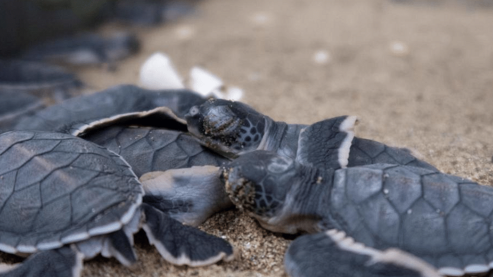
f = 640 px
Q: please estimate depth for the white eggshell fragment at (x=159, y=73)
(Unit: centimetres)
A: 19.4
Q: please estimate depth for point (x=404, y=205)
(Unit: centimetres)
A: 11.6
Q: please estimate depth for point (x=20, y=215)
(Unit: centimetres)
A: 11.7
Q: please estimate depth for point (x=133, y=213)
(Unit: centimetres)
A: 11.7
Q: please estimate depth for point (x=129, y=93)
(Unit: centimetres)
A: 16.7
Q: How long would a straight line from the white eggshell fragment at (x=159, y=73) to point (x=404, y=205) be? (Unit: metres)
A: 0.101
